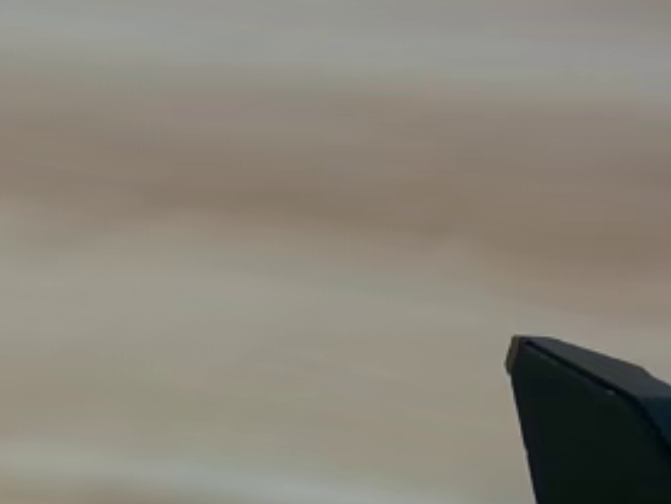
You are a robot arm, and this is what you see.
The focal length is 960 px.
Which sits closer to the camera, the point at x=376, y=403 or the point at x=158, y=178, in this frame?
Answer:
the point at x=376, y=403
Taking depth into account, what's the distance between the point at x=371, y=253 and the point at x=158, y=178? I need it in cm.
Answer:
5.6cm
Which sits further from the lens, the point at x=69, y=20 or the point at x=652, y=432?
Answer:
the point at x=69, y=20
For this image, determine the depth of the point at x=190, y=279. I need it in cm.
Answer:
21.5cm
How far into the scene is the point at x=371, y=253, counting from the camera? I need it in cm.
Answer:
22.5cm
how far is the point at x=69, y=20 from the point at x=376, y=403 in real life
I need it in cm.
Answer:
15.3cm
